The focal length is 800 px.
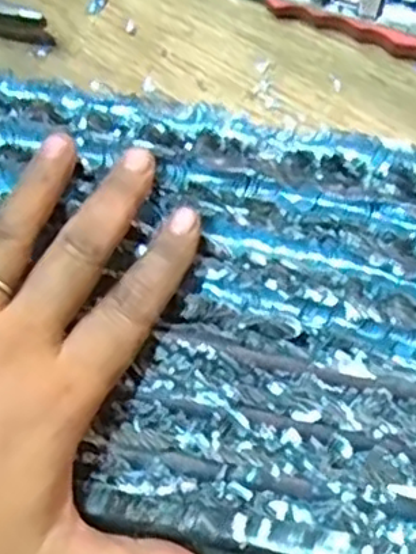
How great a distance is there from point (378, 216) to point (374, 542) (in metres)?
0.117

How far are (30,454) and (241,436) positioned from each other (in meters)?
0.075

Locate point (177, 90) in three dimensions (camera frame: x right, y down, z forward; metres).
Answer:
(-0.013, -0.081, 0.347)

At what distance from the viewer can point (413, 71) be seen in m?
0.347

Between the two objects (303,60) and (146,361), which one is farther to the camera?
(303,60)

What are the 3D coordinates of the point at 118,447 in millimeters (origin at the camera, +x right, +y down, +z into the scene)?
(-31, 59, 278)

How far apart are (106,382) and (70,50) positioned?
16.3cm

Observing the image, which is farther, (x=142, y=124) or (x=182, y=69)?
(x=182, y=69)

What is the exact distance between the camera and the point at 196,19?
355 millimetres

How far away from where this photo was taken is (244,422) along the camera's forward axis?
0.285 m

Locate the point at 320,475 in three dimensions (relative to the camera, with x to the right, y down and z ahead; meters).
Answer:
(0.040, 0.071, 0.286)

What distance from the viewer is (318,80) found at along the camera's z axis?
0.346m

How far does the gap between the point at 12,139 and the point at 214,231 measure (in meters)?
0.083

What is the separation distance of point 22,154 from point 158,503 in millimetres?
137

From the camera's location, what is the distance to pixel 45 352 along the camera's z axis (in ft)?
0.843

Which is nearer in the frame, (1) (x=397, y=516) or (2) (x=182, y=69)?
(1) (x=397, y=516)

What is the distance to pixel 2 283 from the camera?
0.868 ft

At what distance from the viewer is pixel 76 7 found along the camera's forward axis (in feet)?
1.166

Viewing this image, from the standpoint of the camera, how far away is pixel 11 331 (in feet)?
0.836

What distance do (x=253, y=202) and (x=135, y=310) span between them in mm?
66

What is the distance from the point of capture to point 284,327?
0.295m
